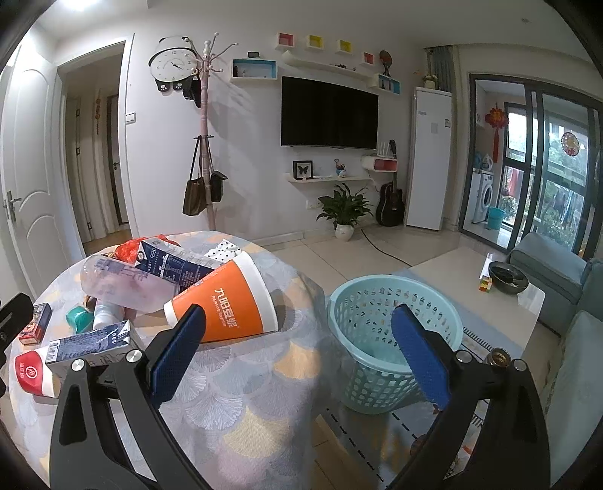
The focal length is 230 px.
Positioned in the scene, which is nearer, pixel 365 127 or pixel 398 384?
pixel 398 384

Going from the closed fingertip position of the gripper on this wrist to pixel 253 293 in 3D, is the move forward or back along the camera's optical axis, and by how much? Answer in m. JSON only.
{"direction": "forward", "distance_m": 0.108}

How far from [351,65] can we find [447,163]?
1.477 m

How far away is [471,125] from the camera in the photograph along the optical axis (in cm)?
200.7

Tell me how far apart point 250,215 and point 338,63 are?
1.684m

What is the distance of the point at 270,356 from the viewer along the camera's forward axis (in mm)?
222

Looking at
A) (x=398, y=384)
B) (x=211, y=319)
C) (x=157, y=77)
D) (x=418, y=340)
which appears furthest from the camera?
(x=157, y=77)

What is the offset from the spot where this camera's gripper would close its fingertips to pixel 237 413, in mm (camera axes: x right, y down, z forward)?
(-57, 111, 29)

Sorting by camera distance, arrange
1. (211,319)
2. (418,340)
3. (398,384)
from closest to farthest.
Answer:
(418,340) → (211,319) → (398,384)

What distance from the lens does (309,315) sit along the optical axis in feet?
0.919

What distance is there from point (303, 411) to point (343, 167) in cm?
224.5

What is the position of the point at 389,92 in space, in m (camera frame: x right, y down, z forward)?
(0.984, -1.697, 2.033)

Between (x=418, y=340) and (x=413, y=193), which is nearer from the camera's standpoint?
(x=418, y=340)

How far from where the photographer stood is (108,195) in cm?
235.8

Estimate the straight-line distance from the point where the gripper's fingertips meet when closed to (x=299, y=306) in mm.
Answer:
170

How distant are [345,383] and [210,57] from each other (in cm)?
185.4

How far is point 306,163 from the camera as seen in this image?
1.986m

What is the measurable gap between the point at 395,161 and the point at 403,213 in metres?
0.669

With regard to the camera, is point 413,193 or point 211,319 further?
point 413,193

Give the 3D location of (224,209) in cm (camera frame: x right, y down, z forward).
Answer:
(-64.1, -30.6, 184.9)

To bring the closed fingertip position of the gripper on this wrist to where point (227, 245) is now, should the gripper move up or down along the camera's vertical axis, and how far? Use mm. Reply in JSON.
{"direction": "up", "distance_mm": 36}

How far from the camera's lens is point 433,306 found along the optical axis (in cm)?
43.2

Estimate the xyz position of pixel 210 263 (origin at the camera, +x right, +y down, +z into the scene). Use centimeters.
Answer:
(-11.5, 2.2, 28.0)

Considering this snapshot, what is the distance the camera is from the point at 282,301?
11.90 inches

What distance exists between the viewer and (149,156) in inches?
54.72

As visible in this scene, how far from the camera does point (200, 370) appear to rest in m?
0.197

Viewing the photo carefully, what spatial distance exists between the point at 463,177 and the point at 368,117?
1462 millimetres
